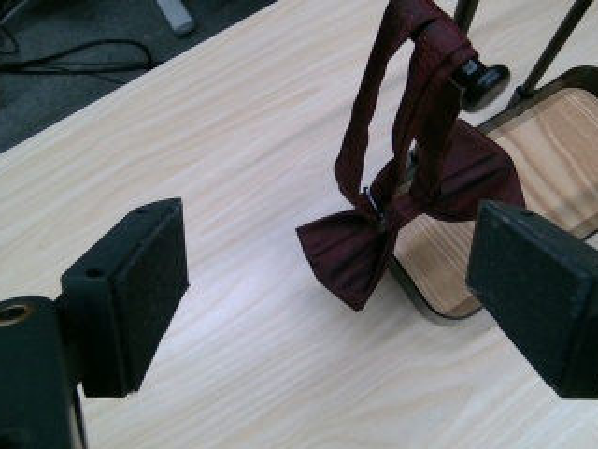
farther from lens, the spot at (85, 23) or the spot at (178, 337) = the spot at (85, 23)
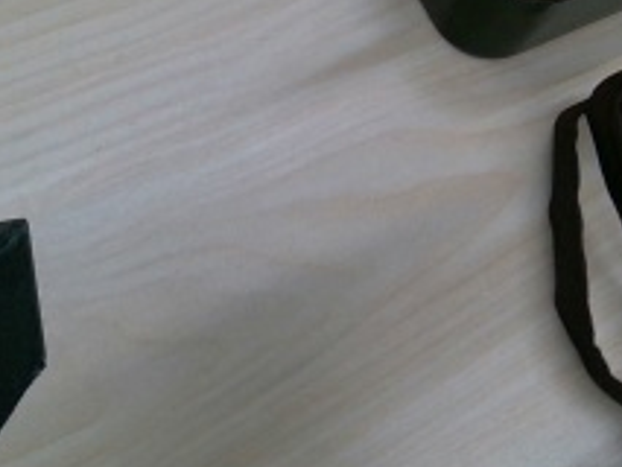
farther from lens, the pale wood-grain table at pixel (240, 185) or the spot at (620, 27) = the spot at (620, 27)
